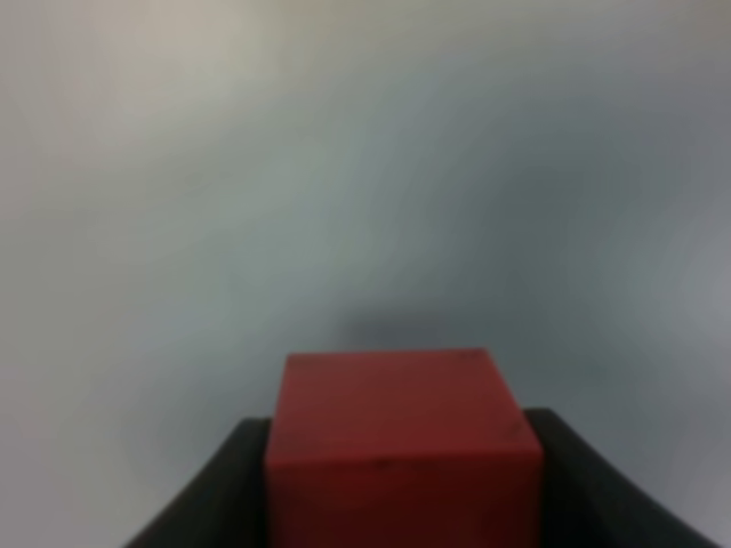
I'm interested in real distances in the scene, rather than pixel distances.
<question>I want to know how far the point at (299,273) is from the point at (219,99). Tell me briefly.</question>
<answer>About 5 cm, straight-line.</answer>
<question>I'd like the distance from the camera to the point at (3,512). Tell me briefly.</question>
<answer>19 cm or so.</answer>
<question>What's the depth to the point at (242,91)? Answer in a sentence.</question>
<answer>The camera is 17 cm from the point at (242,91).</answer>
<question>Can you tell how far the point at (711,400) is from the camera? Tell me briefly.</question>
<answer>Looks like 20 cm.</answer>
